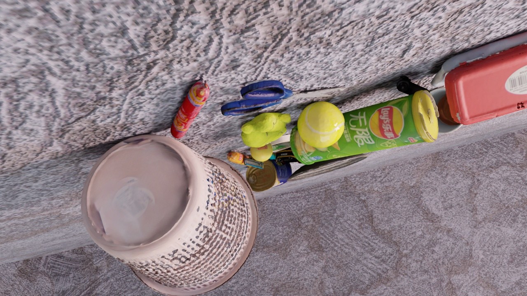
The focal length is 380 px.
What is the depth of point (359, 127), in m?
0.536
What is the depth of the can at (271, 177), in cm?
92.6
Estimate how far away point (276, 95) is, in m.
0.455
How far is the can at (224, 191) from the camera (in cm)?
95.0
